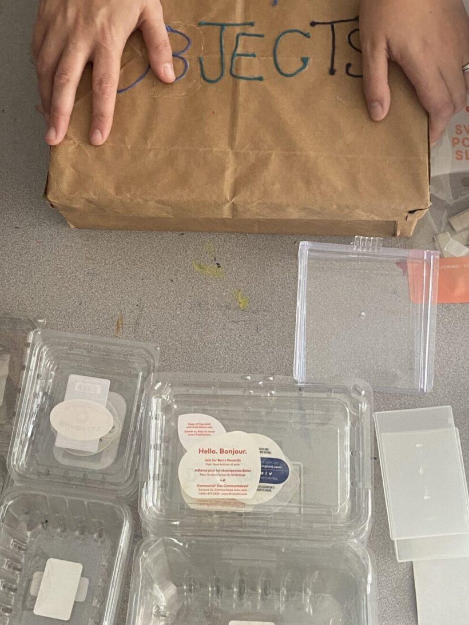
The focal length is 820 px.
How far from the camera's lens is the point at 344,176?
81 cm

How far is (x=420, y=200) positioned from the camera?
81 centimetres

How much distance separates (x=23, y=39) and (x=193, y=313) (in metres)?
0.43

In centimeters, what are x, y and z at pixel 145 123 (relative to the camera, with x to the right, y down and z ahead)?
(-9, -19, 82)

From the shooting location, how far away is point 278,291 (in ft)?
3.13

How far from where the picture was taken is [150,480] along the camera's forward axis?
91 centimetres

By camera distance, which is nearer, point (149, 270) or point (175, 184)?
point (175, 184)

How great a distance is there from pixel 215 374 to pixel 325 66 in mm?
362

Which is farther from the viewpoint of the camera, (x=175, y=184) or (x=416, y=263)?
(x=416, y=263)

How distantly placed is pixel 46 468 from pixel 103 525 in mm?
92

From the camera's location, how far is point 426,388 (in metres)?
0.93

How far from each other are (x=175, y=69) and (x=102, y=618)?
1.91ft

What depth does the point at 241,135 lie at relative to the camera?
811mm

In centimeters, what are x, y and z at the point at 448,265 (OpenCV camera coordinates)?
(25, -6, 95)

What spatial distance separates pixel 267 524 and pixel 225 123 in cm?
43

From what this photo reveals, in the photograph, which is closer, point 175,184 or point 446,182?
point 175,184

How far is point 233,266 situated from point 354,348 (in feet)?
0.55

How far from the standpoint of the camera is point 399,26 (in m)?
0.81

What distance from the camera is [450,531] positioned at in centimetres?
89

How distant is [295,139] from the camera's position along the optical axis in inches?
32.0

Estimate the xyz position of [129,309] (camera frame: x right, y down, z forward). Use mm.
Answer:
(-123, -4, 953)
